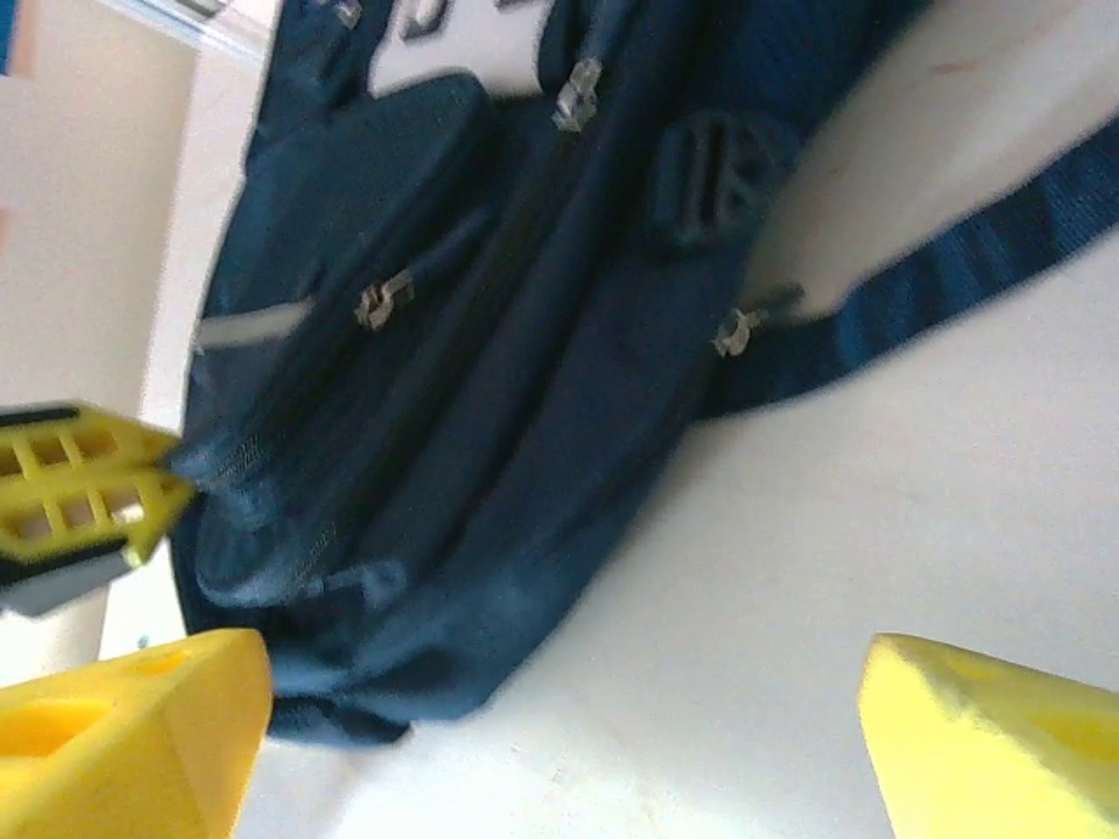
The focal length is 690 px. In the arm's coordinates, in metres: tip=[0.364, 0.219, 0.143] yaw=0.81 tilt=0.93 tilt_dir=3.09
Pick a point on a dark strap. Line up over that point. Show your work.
Dark strap: pixel (945, 289)
Where the gripper would land: (874, 609)
Error right in the image ≈ 0.026 m
Error up in the image ≈ 0.086 m
Image right, in the arm's axes = (cos(yaw), sin(yaw)) = (cos(0.81), sin(0.81)) = (0.689, 0.724)
Image up, in the arm's axes = (-sin(yaw), cos(yaw)) = (-0.724, 0.689)
Move = error right · image right + error up · image up = 0.026 · (0.689, 0.724) + 0.086 · (-0.724, 0.689) = (-0.044, 0.078) m
Goal = tip + move = (0.364, 0.219) + (-0.044, 0.078) = (0.320, 0.297) m
Distance to move = √((-0.044)² + 0.078²) = 0.090 m
Lined up already (within 0.02 m)? 0.090 ≥ 0.02, so no
